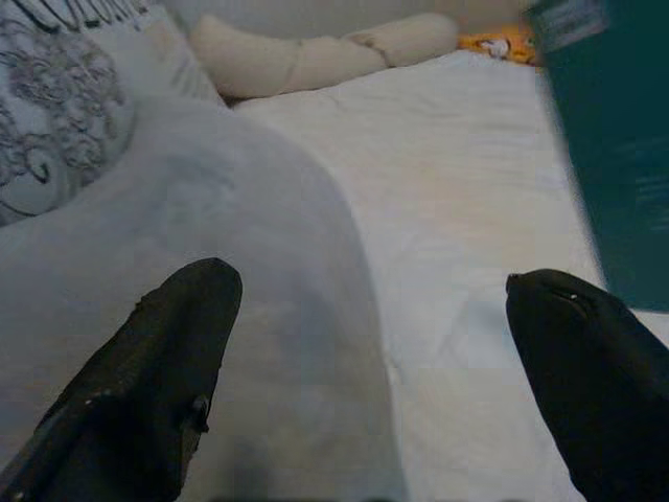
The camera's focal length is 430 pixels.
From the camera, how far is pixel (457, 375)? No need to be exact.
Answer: 0.33 m from the camera.
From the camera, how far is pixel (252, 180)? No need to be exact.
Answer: 0.25 m from the camera.
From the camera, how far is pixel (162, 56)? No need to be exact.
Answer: 0.56 m from the camera.
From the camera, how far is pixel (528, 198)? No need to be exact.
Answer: 0.53 m from the camera.
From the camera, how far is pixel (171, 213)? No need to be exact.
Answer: 0.19 m from the camera.
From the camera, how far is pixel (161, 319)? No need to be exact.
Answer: 0.07 m from the camera.
